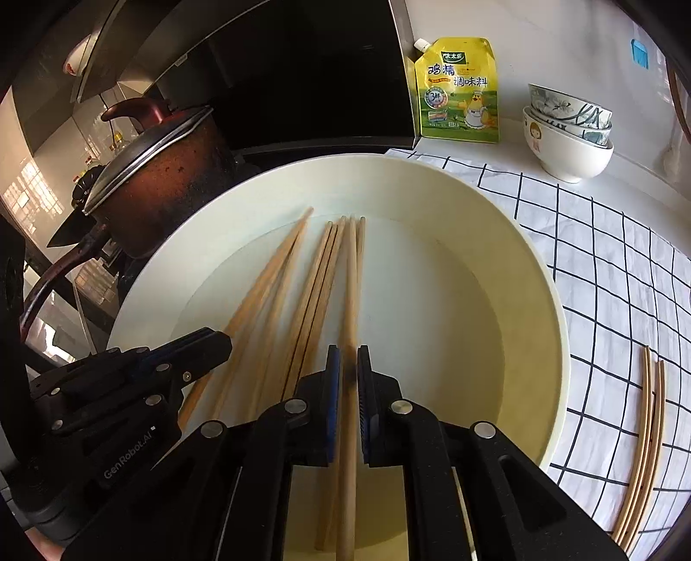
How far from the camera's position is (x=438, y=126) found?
0.33 metres

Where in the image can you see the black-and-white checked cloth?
(605, 268)

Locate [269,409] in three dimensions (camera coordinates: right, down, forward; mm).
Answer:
(-25, 36, 76)

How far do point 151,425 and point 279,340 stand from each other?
4.36 inches

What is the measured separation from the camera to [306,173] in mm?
204

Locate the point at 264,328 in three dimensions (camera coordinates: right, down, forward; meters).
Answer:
(-0.058, 0.024, 0.181)

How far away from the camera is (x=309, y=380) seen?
3.82 inches

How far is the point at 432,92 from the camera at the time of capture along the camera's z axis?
0.954 feet

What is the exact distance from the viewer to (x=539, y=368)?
8.9cm

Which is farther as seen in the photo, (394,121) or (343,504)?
(394,121)

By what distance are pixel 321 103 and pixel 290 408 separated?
42.6 cm

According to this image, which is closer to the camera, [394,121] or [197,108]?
[197,108]

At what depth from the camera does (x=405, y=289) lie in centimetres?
17.4

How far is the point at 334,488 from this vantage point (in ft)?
0.37

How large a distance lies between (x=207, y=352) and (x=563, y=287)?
259 mm

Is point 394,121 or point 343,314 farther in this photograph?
point 394,121

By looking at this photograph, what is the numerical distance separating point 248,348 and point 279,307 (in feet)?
0.12

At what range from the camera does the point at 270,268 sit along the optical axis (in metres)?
0.21
